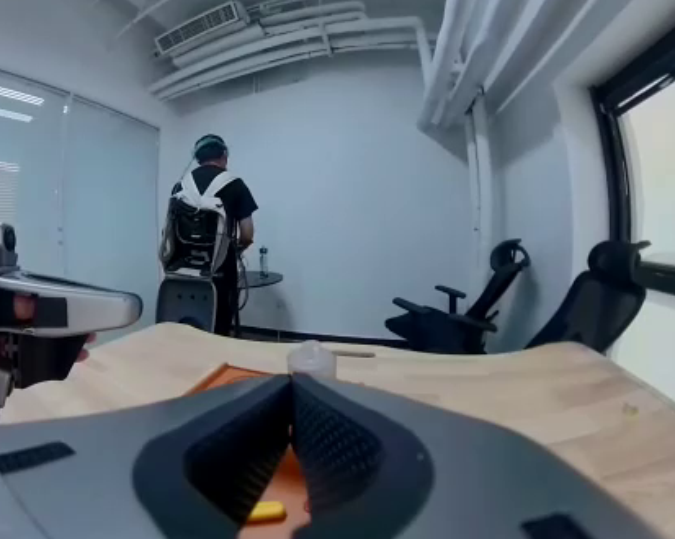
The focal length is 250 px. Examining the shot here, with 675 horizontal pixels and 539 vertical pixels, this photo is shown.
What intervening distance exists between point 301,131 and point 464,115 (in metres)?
1.38

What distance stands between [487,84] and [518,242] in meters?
1.07

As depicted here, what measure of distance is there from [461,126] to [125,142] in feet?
10.17

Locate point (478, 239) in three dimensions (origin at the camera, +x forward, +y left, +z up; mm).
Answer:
(1636, -972, 194)

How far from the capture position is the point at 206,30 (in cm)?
131.7

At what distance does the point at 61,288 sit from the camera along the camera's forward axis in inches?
3.75

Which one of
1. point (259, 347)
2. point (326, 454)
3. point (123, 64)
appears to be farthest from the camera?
point (123, 64)

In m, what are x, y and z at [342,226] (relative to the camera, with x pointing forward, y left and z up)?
(2.134, -0.048, 0.374)

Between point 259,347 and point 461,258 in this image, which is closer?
point 259,347

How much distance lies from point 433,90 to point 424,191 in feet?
2.63

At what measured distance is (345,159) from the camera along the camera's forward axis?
205.7 centimetres

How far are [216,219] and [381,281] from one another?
1.49m

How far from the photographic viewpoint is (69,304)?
0.10m

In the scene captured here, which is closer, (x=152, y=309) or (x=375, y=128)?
(x=375, y=128)

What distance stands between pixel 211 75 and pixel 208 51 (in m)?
0.25

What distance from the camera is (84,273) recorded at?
4.665 feet

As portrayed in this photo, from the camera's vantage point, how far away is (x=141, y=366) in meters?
0.46

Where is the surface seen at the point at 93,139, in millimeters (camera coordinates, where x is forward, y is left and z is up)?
(1326, 2064, 1126)

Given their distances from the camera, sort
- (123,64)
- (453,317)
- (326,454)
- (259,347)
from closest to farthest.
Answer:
(326,454) < (259,347) < (453,317) < (123,64)

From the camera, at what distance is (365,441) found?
0.07m

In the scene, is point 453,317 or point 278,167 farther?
point 278,167

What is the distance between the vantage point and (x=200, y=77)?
1751 millimetres

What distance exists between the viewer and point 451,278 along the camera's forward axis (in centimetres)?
204.5
